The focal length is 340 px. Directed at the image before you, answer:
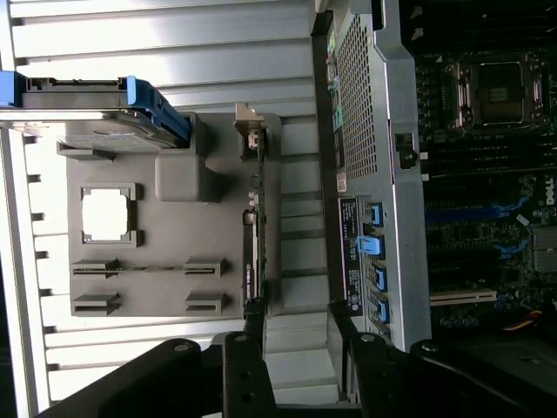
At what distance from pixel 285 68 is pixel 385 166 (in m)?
0.202

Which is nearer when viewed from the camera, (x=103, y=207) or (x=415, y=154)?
(x=415, y=154)

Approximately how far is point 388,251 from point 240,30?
0.904 ft

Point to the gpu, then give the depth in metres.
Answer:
(253, 244), 0.277 metres

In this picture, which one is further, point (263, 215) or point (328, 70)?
point (328, 70)

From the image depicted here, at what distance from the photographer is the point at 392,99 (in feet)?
0.613

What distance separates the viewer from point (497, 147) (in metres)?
0.337

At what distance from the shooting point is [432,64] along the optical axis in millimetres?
333

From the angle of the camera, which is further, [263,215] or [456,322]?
[456,322]

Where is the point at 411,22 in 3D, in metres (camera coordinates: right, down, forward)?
(0.128, -0.183, 0.325)

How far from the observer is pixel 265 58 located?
0.351m

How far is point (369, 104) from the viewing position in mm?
218

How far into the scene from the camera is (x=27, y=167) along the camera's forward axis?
13.90 inches

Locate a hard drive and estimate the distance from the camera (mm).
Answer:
[97,109], 200 mm

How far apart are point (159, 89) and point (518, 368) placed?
41.5 cm

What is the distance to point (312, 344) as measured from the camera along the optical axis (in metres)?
0.362

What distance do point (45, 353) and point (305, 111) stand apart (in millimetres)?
376

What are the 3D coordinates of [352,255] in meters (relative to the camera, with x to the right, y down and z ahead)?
(0.075, 0.042, 0.343)

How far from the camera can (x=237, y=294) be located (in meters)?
0.355
